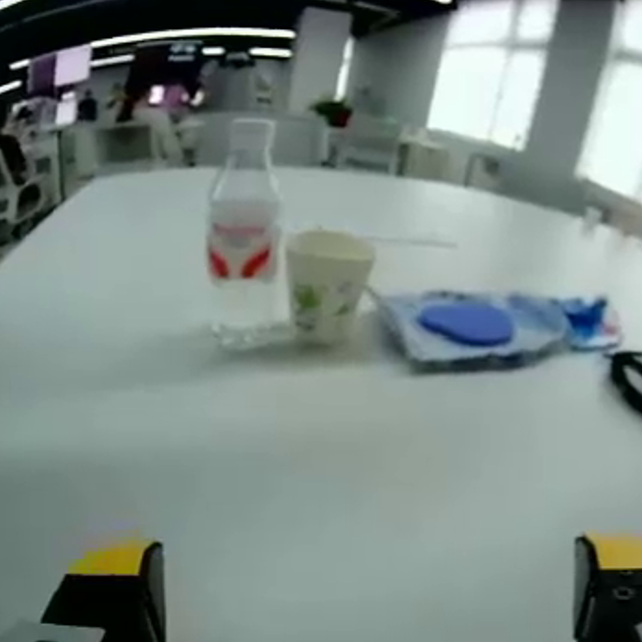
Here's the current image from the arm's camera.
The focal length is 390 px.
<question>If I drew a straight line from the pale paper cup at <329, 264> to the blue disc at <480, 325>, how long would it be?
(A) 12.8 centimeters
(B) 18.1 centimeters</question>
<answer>B</answer>
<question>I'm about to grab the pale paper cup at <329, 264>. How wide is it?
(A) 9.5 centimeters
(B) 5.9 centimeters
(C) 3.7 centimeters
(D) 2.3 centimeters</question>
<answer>B</answer>
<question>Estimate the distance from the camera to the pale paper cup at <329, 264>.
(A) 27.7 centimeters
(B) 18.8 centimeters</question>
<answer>A</answer>
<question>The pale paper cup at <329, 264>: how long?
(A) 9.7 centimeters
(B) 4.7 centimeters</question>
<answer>A</answer>
